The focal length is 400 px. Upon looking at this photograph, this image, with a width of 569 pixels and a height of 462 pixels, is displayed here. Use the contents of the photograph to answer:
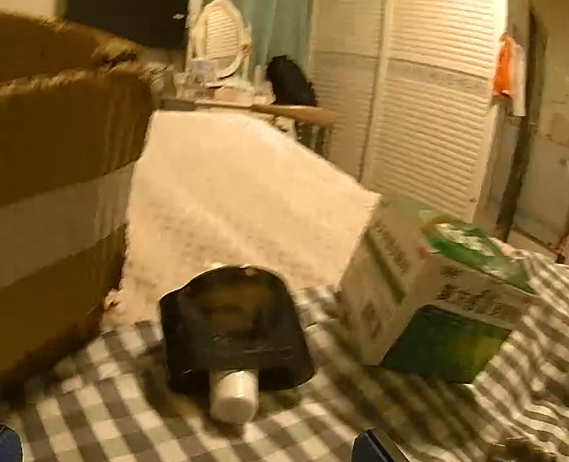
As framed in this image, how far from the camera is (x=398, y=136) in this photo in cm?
234.1

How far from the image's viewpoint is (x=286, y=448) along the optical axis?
147 mm

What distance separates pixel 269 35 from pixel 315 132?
2.465ft

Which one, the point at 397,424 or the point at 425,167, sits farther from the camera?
the point at 425,167

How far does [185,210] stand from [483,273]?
0.686 feet

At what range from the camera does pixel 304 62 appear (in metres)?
2.729

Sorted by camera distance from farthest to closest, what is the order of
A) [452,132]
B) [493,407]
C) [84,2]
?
[452,132]
[84,2]
[493,407]

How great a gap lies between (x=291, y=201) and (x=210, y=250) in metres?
0.141

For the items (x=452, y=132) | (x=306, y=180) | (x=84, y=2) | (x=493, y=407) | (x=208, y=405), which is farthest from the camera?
(x=452, y=132)

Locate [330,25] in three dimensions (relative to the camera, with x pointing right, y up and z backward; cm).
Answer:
(39.6, 144.5, -253.5)

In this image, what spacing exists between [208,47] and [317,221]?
2.196 meters

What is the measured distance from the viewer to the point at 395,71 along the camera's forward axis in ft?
7.431

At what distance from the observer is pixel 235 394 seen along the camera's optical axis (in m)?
0.144

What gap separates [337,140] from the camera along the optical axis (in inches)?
105.46

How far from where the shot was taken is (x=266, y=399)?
16.9 centimetres

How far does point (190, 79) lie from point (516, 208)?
243.3 cm

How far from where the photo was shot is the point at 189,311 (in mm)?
160

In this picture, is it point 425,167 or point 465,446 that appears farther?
point 425,167

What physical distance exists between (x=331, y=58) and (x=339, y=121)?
18.09 inches

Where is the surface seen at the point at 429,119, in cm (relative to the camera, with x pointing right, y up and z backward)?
(86.3, 67.1, -216.8)

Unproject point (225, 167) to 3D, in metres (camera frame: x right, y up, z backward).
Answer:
(-0.057, 0.064, -0.399)

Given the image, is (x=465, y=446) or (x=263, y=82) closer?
(x=465, y=446)

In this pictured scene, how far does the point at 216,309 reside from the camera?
0.536 feet
